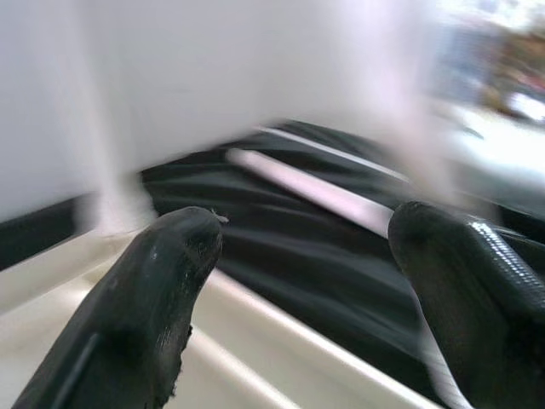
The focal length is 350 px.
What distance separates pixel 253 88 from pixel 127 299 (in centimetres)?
77.4

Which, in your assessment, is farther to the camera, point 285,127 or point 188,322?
point 285,127

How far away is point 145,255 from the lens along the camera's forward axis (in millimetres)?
65

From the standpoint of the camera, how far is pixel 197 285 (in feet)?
0.27

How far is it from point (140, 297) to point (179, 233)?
1.8cm

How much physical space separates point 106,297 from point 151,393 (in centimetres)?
2.0

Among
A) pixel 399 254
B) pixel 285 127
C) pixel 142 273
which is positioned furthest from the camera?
pixel 285 127

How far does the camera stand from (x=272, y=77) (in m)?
0.80

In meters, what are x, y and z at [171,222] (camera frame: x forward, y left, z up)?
(0.078, 0.024, -0.004)

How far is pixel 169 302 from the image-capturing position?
0.211ft

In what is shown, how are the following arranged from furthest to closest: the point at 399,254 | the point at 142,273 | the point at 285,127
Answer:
the point at 285,127 > the point at 399,254 > the point at 142,273

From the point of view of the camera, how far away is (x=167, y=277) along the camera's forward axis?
0.06 m

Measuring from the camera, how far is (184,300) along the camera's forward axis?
73 millimetres

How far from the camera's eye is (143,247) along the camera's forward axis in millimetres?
67

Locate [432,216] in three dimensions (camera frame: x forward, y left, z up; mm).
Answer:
(82, -37, -3)

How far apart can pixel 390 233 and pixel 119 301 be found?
2.93 inches

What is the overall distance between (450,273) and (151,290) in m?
0.06

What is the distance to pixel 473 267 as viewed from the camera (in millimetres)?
65

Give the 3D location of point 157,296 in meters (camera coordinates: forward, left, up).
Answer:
(0.061, 0.021, -0.016)

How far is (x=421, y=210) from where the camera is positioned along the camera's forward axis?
86mm

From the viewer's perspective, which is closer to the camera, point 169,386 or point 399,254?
point 169,386
